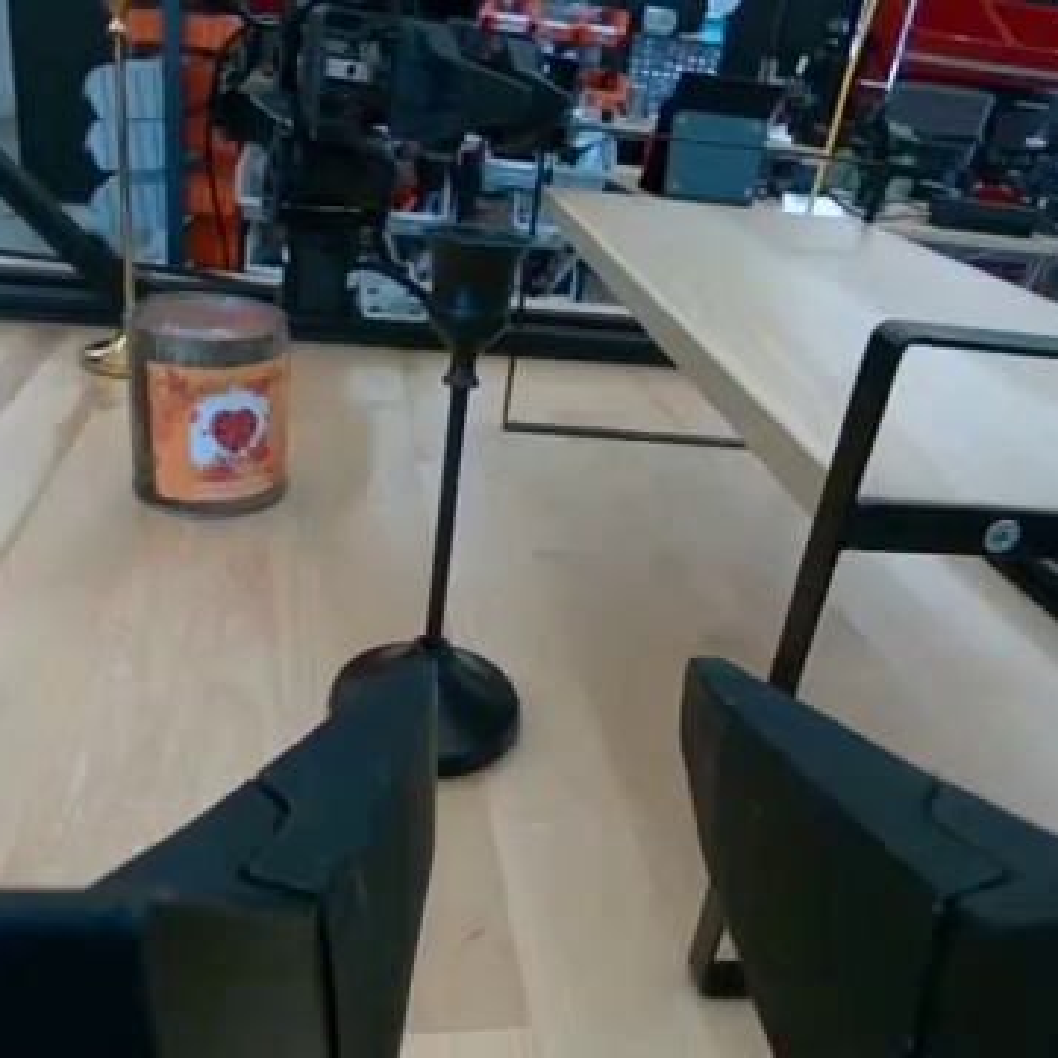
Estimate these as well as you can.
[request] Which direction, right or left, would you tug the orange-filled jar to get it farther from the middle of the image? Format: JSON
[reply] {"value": "left"}
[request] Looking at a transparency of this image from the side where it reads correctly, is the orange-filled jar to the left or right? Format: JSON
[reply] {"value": "left"}
